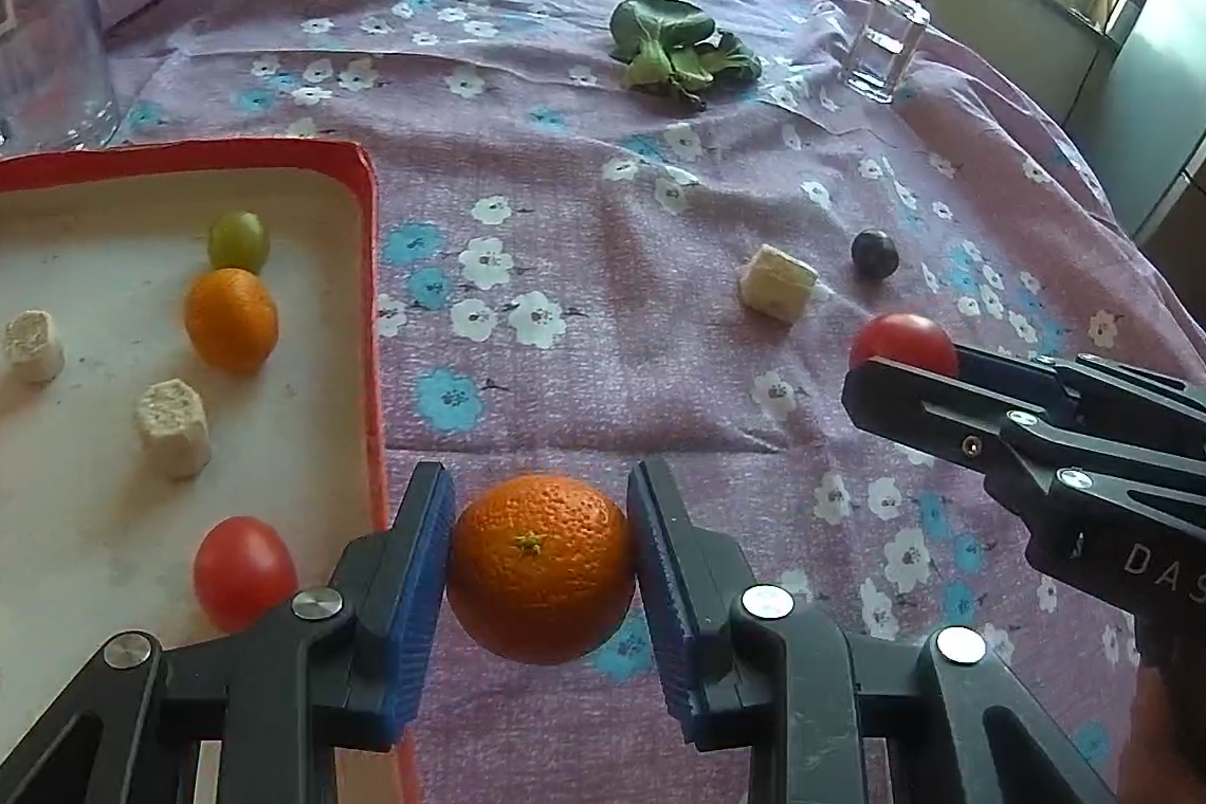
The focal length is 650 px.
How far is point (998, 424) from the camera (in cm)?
12.0
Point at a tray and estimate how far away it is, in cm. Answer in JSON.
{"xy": [367, 270], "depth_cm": 23.5}
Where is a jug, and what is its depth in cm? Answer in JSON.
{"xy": [24, 16], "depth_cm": 20.5}
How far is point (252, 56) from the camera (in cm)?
35.3
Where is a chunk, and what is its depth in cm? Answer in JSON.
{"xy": [777, 281], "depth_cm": 26.9}
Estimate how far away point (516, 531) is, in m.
0.10
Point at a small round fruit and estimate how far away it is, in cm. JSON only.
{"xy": [875, 255], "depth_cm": 30.9}
